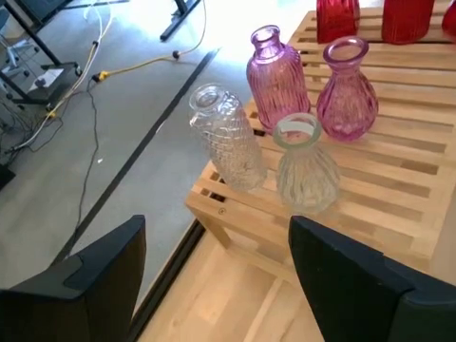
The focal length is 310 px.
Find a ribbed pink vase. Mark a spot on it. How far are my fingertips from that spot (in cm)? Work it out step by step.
Where the fingertips would meet: at (217, 227), depth ~ 11.0 cm
Ribbed pink vase: at (275, 75), depth ~ 32.5 cm
Forward = object depth - fingertip depth = 32.5 - 11.0 = 21.5 cm
Right of the fingertips ~ 8.2 cm
Down from the fingertips ~ -12.3 cm
Total distance = sqrt(forward**2 + right**2 + down**2) = sqrt(21.5**2 + 8.2**2 + (-12.3)**2) = 26.1 cm
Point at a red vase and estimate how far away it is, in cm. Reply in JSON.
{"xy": [407, 13], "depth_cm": 36.4}
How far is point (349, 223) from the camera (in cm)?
29.7
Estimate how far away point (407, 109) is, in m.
0.341
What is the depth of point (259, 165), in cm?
34.8
